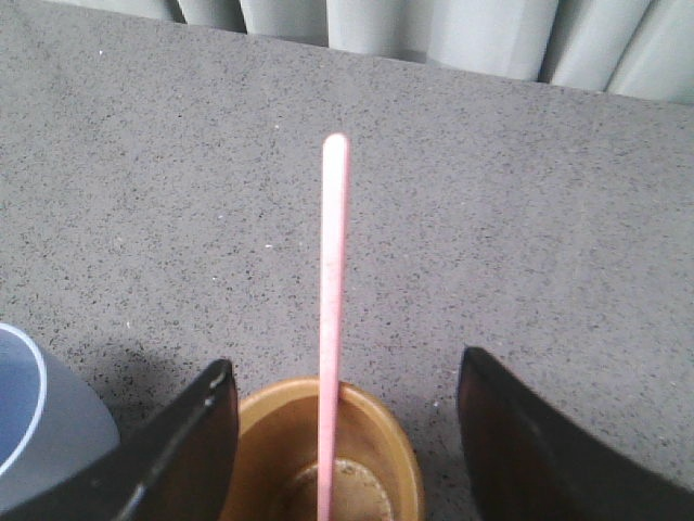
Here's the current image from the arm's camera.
### Pixel column 593, row 38 — depth (m)? Roughly is fine. Format: JSON
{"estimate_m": 0.40}

### Pixel column 459, row 189 — depth (m)? Roughly is fine. Format: JSON
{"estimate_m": 0.40}

### Pixel column 271, row 448 — depth (m)? Roughly is fine. Format: JSON
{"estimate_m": 0.22}

### Pixel column 337, row 167 — depth (m)? Roughly is fine. Format: JSON
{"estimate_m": 0.14}

### Pixel column 631, row 154 — depth (m)? Roughly is fine. Format: JSON
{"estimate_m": 0.40}

### Pixel column 80, row 440 — depth (m)? Roughly is fine. Format: JSON
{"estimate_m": 0.25}

